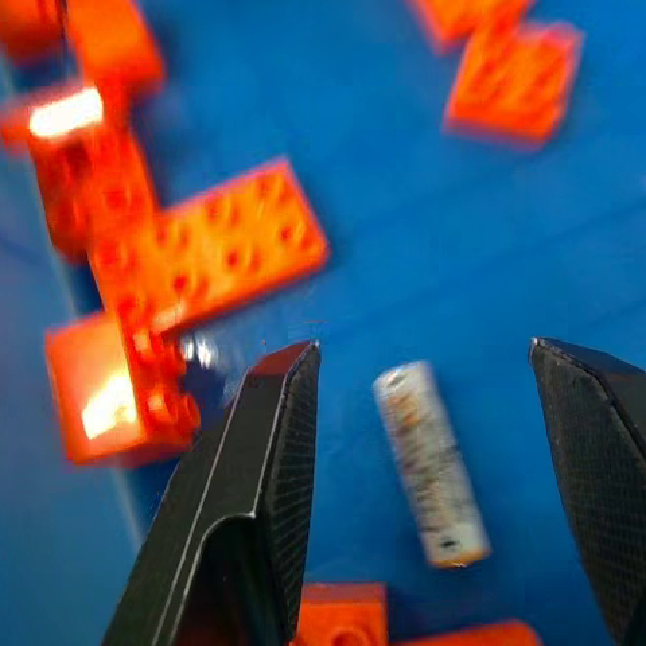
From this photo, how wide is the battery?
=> I'd put it at 1.5 centimetres.
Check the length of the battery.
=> Somewhere around 4.8 centimetres.
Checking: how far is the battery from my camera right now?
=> About 12.8 centimetres.
